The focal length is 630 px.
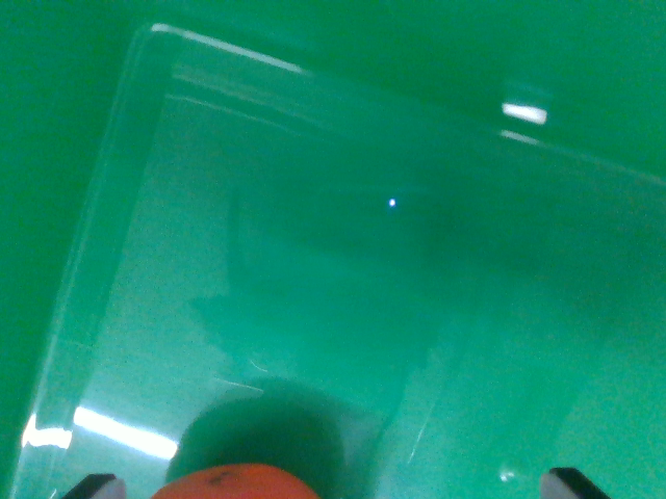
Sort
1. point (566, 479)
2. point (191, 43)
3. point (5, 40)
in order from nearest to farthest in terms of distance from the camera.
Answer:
point (566, 479), point (5, 40), point (191, 43)

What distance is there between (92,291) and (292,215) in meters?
0.075

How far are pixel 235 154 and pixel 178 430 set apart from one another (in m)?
0.101

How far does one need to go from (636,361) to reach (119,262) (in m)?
0.187

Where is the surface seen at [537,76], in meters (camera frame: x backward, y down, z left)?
(-0.185, -0.052, -0.058)

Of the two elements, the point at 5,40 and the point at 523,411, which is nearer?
the point at 5,40

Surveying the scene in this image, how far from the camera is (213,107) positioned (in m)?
0.221

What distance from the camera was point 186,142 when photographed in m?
0.222

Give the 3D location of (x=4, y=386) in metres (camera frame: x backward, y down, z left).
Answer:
(-0.211, 0.043, 0.109)

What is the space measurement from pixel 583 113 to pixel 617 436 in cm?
11.6

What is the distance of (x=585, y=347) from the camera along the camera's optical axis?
229 millimetres

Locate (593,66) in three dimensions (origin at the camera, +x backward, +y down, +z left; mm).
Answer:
(-169, -50, -67)

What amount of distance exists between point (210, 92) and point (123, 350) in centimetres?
9.6

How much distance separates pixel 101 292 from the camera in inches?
8.87

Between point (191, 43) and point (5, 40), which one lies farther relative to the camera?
point (191, 43)

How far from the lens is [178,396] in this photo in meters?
0.228

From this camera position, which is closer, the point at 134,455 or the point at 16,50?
the point at 16,50

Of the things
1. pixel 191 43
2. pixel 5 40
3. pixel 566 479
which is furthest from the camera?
pixel 191 43

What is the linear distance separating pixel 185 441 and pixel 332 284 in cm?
7.7

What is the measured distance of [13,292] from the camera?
0.199 meters

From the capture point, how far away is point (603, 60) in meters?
0.165

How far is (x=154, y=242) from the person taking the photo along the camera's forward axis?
0.737 ft

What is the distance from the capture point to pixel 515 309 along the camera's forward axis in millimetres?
228
